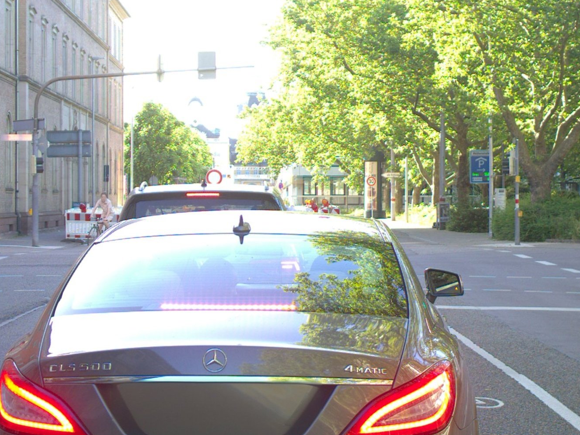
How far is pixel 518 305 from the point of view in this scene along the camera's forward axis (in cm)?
2143

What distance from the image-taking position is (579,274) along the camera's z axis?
2984 centimetres

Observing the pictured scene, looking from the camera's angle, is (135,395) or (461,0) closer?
(135,395)

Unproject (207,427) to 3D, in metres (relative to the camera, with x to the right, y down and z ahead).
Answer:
(-0.27, 0.69, 4.97)

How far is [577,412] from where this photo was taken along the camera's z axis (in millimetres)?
10785

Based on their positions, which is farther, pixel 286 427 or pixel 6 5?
pixel 6 5

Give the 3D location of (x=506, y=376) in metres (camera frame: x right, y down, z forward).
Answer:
(1.85, 1.35, 12.87)

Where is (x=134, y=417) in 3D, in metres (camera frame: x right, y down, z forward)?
(-0.52, 0.67, 5.01)

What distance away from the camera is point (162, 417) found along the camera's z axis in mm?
4992

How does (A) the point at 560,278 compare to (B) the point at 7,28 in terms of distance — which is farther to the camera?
(B) the point at 7,28

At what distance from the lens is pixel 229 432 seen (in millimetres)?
4958

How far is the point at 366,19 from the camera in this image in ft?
239

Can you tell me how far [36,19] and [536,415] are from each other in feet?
158

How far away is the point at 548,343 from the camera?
1602 cm

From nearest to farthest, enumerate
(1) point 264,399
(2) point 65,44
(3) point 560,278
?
(1) point 264,399, (3) point 560,278, (2) point 65,44

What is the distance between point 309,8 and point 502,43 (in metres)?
20.2

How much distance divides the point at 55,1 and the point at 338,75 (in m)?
17.8

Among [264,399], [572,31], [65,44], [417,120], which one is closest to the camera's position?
[264,399]

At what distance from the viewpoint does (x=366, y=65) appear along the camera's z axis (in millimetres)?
72245

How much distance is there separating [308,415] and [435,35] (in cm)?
5238

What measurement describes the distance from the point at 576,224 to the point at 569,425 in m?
40.9

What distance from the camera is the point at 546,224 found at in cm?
5117

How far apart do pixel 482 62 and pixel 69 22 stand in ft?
68.4
